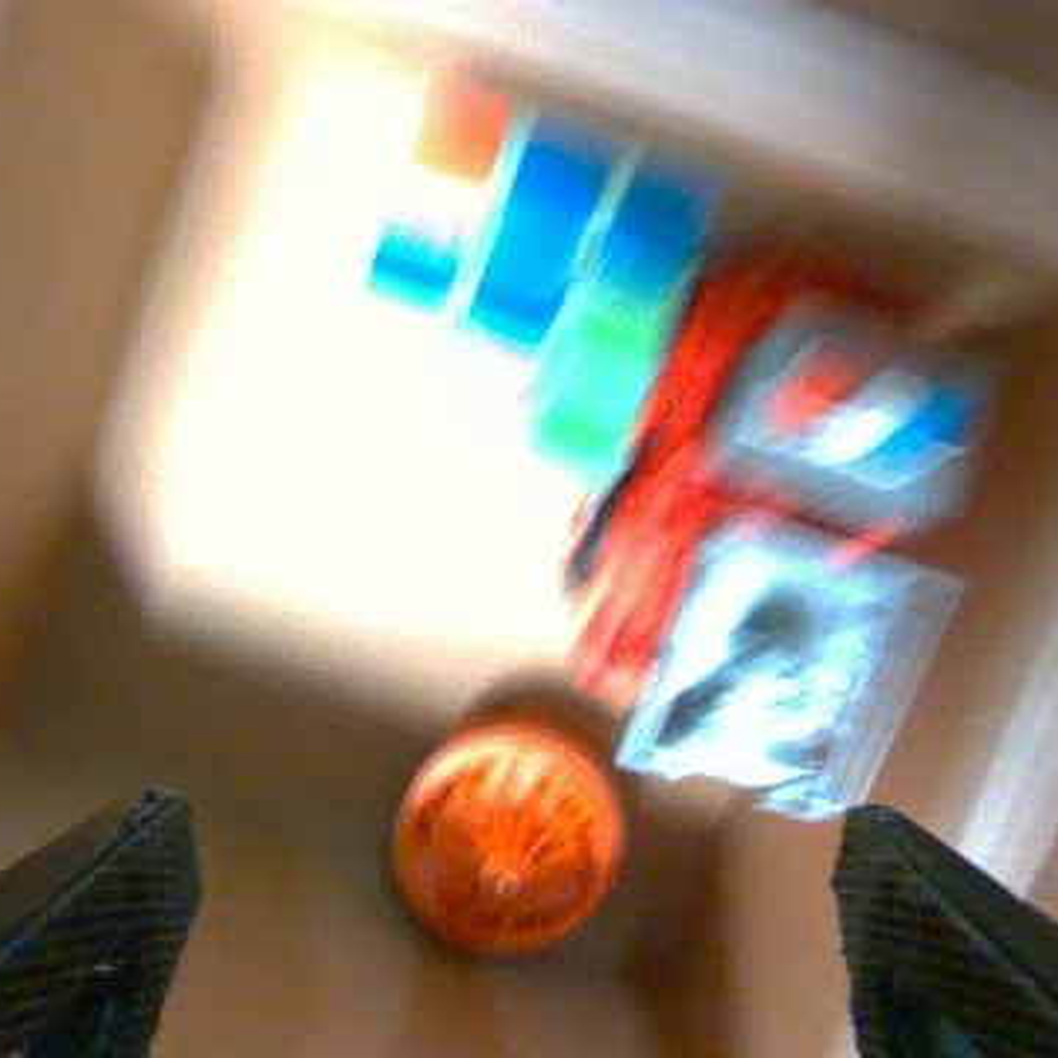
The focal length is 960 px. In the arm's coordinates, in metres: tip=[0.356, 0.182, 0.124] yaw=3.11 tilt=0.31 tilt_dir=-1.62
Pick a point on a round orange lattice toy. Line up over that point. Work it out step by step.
Round orange lattice toy: at (506, 836)
Where the gripper would land: (506, 603)
Gap right in the image ≈ -0.001 m
Gap up in the image ≈ -0.047 m
Image right, in the arm's axes = (cos(yaw), sin(yaw)) = (cos(3.11), sin(3.11)) = (-1.000, 0.032)
Image up, in the arm's axes = (-sin(yaw), cos(yaw)) = (-0.032, -1.000)
Move = gap right × image right + gap up × image up = -0.001 × (-1.000, 0.032) + (-0.047) × (-0.032, -1.000) = (0.003, 0.047) m
Target = tip + move = (0.356, 0.182) + (0.003, 0.047) = (0.359, 0.229) m
Distance to move = √(0.003² + 0.047²) = 0.047 m
Already lined up (within 0.02 m)? 0.047 ≥ 0.02, so no
